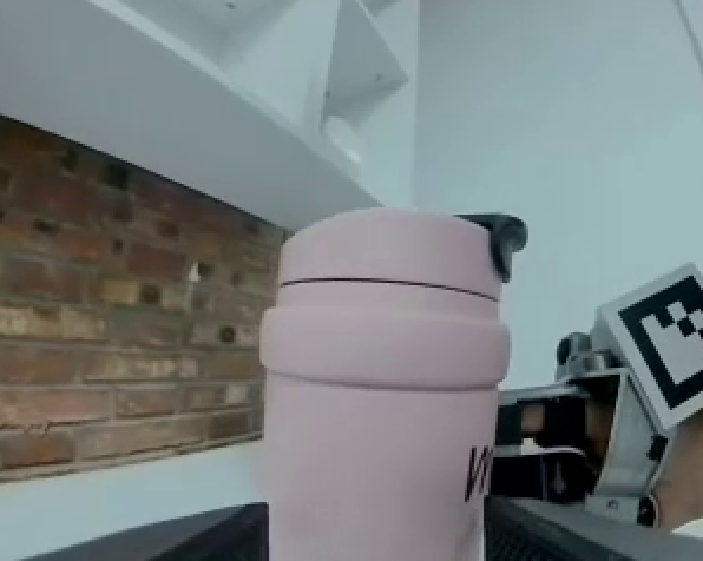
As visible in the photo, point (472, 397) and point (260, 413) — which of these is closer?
point (472, 397)

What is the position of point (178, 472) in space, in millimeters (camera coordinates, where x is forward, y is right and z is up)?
(481, -280, -295)

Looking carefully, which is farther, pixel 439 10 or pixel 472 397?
pixel 439 10

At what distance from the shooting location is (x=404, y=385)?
77mm

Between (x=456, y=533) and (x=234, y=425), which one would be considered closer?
(x=456, y=533)

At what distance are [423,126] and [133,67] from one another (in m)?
0.923

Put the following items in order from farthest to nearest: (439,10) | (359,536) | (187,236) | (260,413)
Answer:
(439,10) > (260,413) > (187,236) > (359,536)

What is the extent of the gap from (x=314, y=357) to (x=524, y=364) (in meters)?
0.834

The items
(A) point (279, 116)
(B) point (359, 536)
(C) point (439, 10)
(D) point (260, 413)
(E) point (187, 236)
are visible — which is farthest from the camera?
(C) point (439, 10)

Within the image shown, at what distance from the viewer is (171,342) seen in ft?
1.846

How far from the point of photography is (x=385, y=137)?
0.684 m

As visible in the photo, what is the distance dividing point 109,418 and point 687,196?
124.3 centimetres

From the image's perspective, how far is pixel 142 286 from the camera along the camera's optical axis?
1.732 ft

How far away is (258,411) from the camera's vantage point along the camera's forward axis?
2.362 ft

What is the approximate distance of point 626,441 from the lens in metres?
0.125

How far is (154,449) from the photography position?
1.675 feet

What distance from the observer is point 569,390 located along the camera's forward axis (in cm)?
15.1

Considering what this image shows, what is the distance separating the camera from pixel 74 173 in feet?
1.439

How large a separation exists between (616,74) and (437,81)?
526mm

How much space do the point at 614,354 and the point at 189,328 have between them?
616mm

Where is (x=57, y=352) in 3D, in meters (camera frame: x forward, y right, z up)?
(0.408, -0.405, -0.085)

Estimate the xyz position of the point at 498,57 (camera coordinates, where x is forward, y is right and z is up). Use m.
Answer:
(0.965, 0.432, 0.693)

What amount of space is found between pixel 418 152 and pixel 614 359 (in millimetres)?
996
